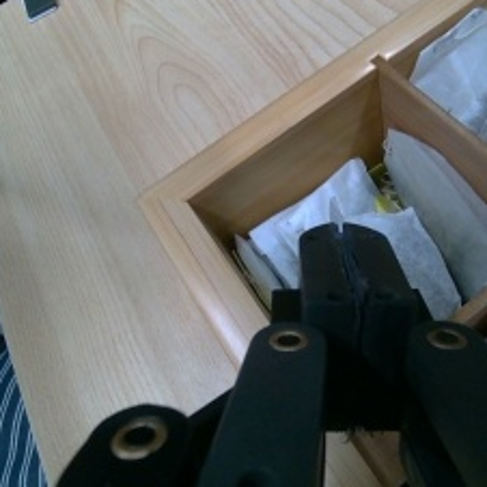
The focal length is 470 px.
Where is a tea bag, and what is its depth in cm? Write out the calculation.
Pixel: (464, 227)
Endpoints: (421, 220), (470, 188)
Apparent size = sqrt((470 - 421)^2 + (220 - 188)^2) = 59 px
Physical size: about 1.7 cm
Distance from the camera = focal length * physical size / apparent size = 470 * 1.7 / 59 = 13.5 cm
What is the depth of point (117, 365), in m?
0.19
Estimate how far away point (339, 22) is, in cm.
24.9
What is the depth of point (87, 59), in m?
0.28
